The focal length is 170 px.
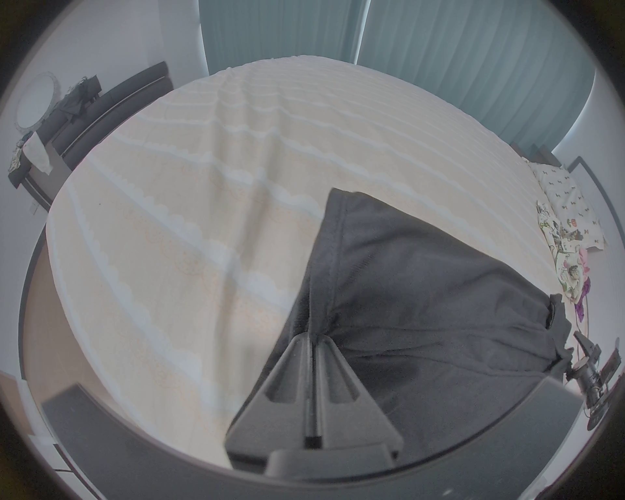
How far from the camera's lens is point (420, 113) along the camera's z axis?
32.3 centimetres

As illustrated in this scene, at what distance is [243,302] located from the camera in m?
0.105

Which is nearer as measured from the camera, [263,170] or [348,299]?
[348,299]

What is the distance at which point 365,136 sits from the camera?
209 mm

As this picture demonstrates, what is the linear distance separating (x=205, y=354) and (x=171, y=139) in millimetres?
294

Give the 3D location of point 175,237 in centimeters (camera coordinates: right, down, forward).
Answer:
(-11.5, -1.1, 11.9)

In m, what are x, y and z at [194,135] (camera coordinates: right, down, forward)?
(-0.170, -0.167, 0.184)

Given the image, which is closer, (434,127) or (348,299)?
(348,299)

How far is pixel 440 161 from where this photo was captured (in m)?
0.214

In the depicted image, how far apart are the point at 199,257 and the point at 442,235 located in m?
0.218

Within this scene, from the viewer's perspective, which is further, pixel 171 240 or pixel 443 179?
pixel 443 179

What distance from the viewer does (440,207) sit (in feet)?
0.542

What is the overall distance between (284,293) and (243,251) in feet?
0.142

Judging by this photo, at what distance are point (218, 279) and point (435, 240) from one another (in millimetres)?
187

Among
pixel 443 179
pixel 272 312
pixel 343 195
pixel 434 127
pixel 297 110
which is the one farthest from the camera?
pixel 434 127

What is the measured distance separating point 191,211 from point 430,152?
13.69 inches

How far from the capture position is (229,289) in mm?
107

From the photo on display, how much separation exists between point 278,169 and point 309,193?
0.044 m

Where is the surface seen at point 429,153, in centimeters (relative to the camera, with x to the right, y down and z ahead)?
(19.3, -15.9, 21.9)

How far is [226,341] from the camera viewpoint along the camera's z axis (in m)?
0.093

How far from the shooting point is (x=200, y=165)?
155 mm

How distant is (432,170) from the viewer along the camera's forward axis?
197 millimetres

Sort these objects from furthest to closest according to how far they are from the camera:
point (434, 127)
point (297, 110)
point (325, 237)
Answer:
point (434, 127) → point (297, 110) → point (325, 237)
